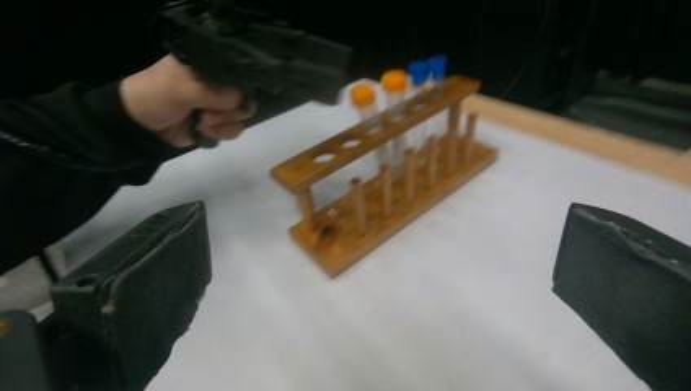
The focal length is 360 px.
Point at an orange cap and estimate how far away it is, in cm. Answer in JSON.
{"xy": [395, 77], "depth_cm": 30.7}
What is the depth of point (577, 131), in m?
0.46
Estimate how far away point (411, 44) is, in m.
1.57
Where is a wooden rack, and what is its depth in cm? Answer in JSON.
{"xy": [339, 232], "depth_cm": 32.4}
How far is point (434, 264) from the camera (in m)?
0.30
